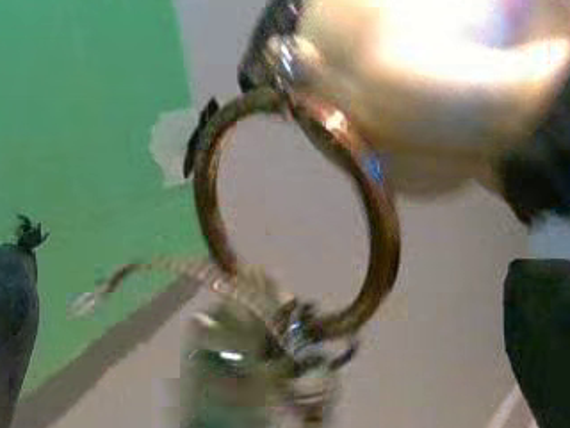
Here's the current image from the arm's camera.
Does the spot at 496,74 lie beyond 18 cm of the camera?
Nope.
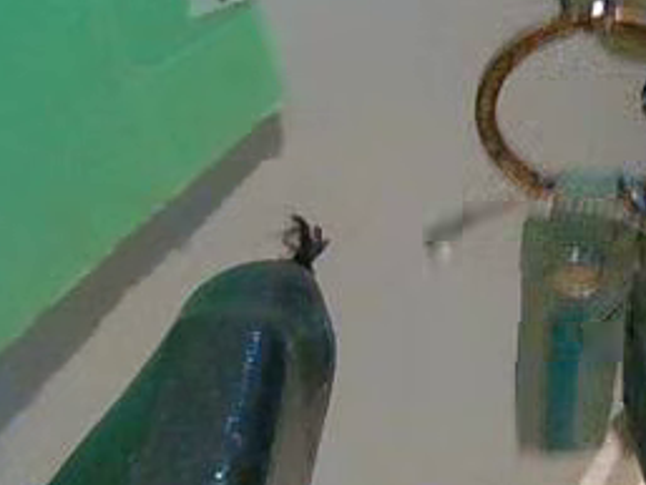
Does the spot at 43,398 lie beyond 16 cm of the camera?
Yep.
